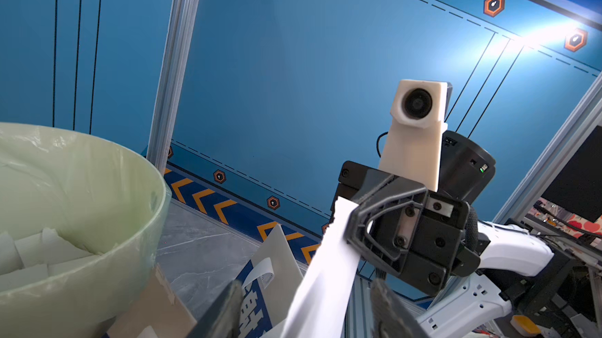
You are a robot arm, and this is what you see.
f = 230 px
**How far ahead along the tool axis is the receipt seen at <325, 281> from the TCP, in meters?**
0.015

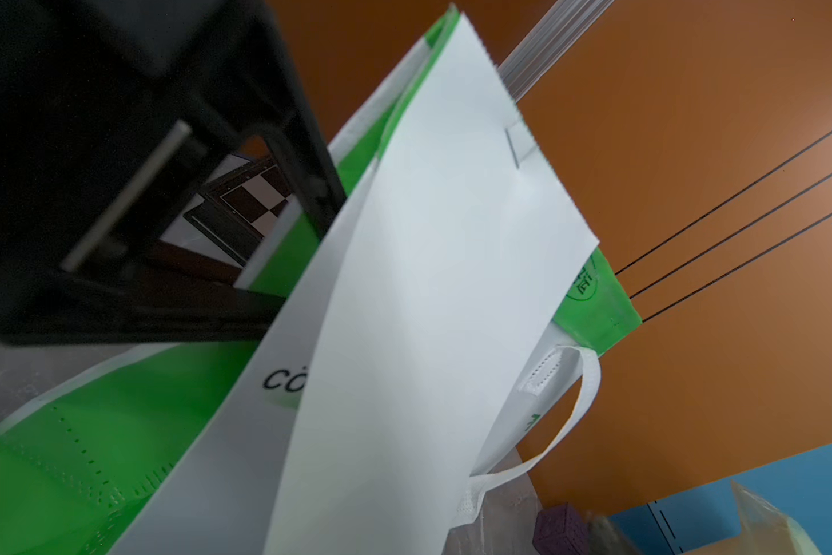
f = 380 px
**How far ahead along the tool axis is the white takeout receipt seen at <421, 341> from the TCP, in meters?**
0.025

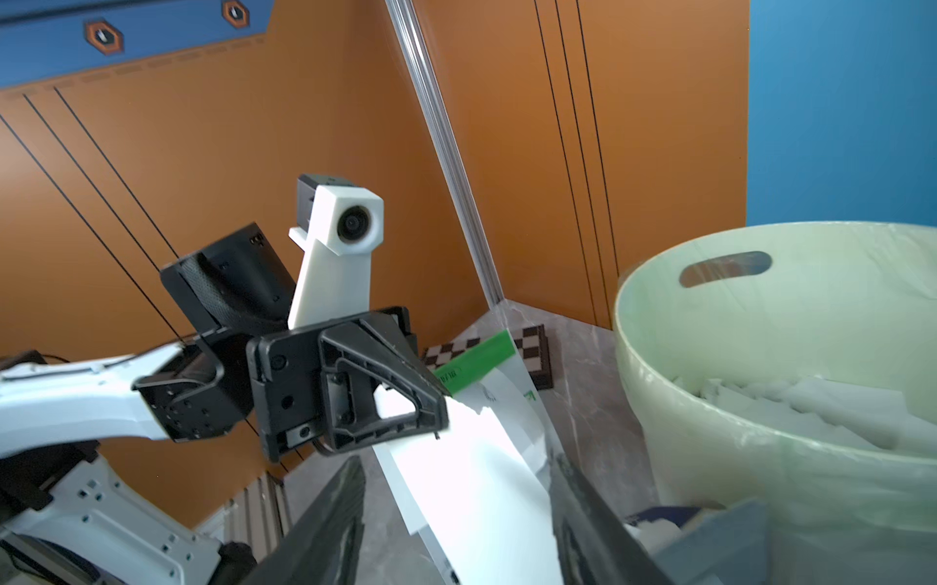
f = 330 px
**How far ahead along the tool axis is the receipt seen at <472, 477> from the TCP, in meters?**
0.032

